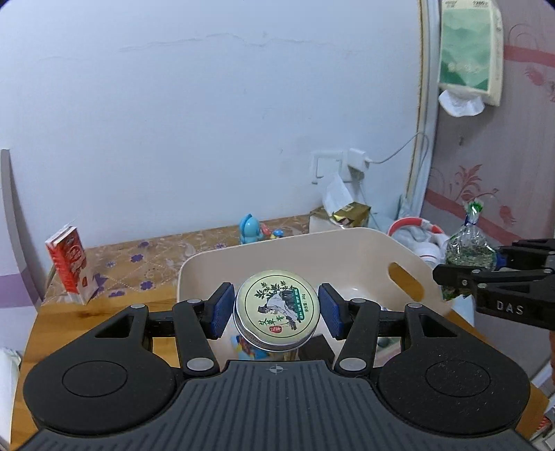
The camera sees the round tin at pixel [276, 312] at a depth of 134 mm.
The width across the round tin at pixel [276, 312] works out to 46 mm.
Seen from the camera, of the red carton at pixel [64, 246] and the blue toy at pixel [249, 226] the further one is the blue toy.
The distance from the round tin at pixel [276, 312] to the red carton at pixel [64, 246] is 375 mm.
